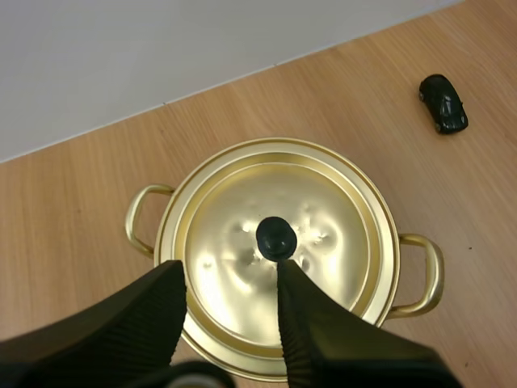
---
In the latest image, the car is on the right.
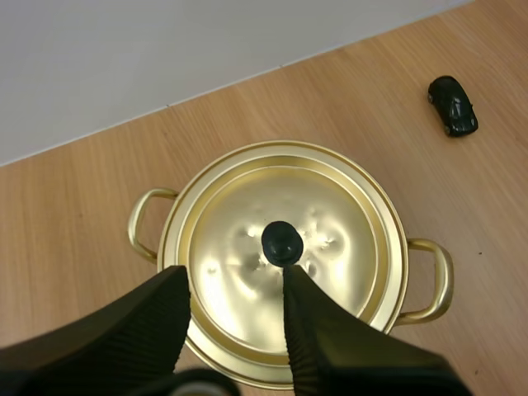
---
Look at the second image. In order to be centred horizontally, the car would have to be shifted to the left.
